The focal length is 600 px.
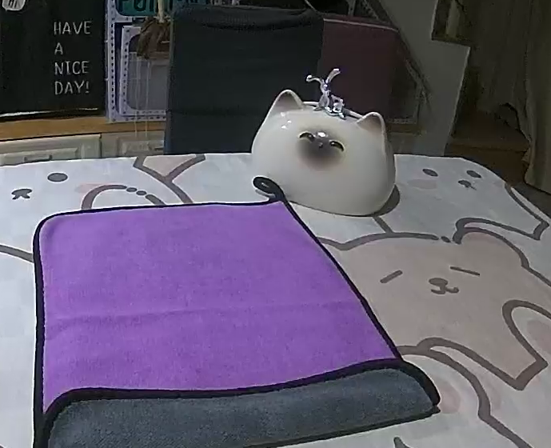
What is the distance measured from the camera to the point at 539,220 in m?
0.816

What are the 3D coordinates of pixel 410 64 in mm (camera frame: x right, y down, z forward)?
(608, -708, 2533)

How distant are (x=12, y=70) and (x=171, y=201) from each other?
5.595 ft

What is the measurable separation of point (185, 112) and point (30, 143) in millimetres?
979

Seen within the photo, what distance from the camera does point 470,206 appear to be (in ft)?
2.648

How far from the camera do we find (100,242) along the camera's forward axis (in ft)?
1.870

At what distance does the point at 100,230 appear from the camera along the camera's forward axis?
0.590 meters

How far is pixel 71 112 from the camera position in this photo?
7.212 ft

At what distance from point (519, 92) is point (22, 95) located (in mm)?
2554

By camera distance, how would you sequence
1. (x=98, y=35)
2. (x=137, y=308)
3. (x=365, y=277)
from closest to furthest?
(x=137, y=308) < (x=365, y=277) < (x=98, y=35)

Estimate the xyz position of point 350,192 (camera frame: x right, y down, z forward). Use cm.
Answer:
(8.8, -3.8, 69.4)

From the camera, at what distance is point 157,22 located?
2090 mm

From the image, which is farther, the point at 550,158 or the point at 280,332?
the point at 550,158

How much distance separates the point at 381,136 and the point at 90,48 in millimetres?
1708

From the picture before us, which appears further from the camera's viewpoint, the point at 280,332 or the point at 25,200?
the point at 25,200

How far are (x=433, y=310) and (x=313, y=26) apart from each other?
1.029 meters

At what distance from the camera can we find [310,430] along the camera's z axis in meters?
0.399

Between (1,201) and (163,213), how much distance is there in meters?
0.187

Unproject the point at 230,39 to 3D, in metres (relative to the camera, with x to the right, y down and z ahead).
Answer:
(-0.089, -0.431, 1.348)

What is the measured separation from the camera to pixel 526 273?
67.4 centimetres

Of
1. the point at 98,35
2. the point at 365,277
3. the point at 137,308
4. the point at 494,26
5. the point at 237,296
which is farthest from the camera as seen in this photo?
the point at 494,26

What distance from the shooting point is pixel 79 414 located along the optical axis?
355 mm

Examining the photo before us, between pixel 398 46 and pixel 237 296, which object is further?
pixel 398 46
